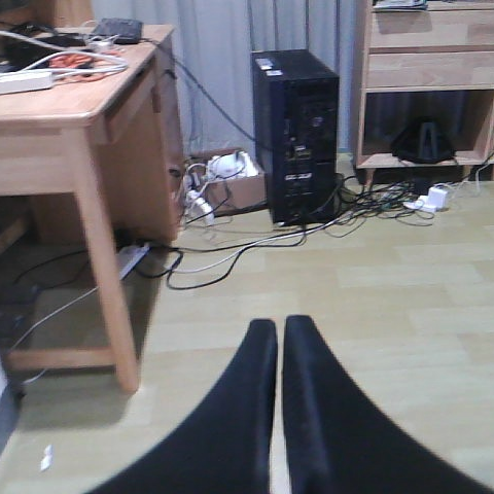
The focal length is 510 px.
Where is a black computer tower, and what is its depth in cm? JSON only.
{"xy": [295, 87], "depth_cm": 177.1}
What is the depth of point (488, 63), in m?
2.094
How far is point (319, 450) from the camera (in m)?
0.067
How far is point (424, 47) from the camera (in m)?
2.057
